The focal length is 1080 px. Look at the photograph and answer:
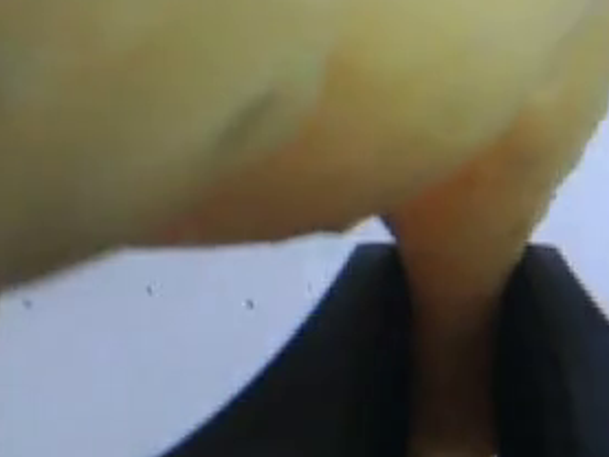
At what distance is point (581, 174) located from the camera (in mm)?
245

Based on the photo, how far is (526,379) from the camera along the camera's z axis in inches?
3.68

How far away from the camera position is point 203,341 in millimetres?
266

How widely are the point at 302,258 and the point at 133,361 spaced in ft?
0.155

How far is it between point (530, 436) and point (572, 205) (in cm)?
16.3

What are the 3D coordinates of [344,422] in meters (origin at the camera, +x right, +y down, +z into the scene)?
(0.003, 0.014, 0.081)

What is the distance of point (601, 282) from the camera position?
0.256 meters

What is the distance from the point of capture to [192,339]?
266 mm

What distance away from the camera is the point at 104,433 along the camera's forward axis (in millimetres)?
277

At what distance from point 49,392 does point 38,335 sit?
15 mm

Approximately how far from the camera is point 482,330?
113mm

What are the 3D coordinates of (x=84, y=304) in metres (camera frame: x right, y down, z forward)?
(-0.050, 0.017, 0.264)

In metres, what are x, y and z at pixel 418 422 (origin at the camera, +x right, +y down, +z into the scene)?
(0.012, 0.021, 0.120)

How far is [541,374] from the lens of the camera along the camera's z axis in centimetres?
8.9

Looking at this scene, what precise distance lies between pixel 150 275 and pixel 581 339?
6.97 inches

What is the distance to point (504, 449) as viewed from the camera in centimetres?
11.0
